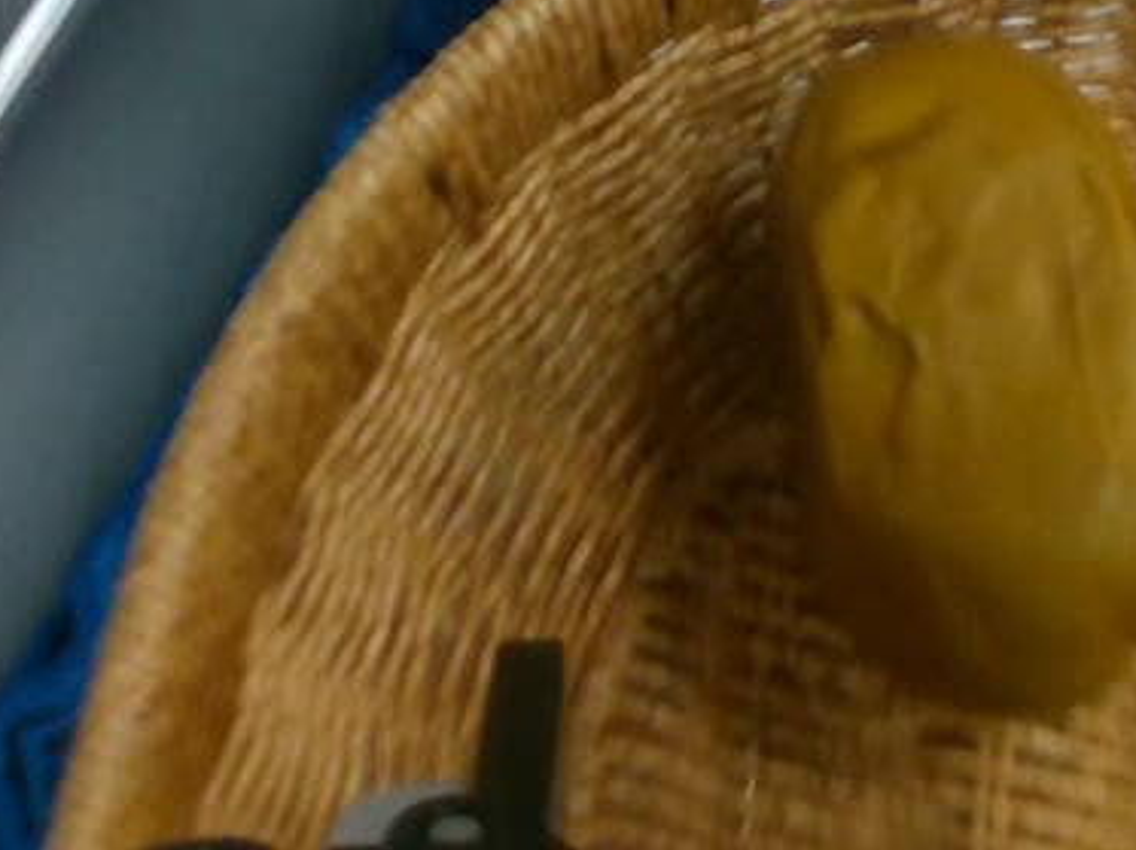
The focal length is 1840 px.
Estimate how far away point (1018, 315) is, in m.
0.227
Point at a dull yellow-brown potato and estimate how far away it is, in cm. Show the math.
Position in the image: (1003, 443)
Edges: (952, 40), (1031, 711)
Apparent span = sqrt((1031 - 952)^2 + (711 - 40)^2) = 676 px
Physical span ≈ 8.9 cm
Distance = focal length * physical span / apparent span = 1840 * 8.9 / 676 = 24.2 cm
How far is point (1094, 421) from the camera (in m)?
0.223
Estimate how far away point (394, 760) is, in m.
0.241
